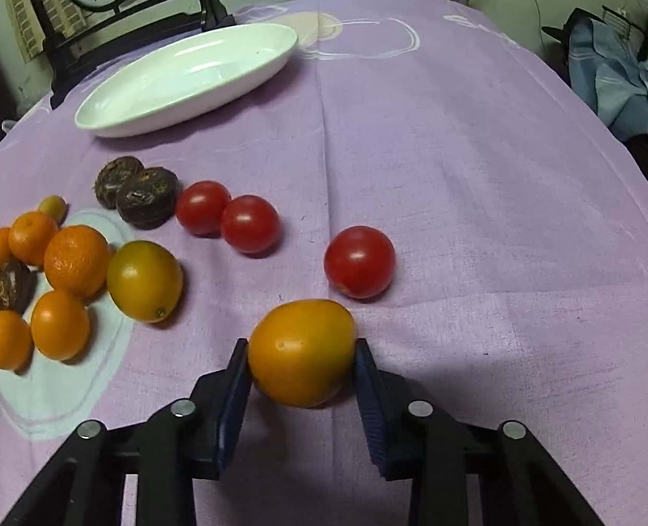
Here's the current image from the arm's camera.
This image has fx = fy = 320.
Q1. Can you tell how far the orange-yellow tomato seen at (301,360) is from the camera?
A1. roughly 10.0 centimeters

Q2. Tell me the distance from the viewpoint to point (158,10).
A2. roughly 78.0 centimeters

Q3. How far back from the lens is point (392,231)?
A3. roughly 15.7 centimeters

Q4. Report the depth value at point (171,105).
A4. roughly 20.1 centimeters

